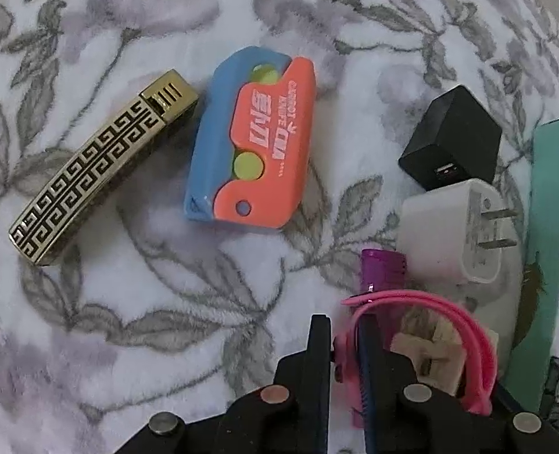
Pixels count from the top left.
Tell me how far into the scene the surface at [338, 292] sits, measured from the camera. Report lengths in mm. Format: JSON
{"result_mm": 149}
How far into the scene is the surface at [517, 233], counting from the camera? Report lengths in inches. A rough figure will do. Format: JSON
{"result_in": 8}
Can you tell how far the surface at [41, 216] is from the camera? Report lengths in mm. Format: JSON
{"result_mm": 97}
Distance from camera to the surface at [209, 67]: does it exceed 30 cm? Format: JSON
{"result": false}
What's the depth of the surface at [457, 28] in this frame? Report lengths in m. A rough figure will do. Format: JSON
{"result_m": 0.20}
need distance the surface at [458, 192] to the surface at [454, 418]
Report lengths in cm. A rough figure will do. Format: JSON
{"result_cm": 10}
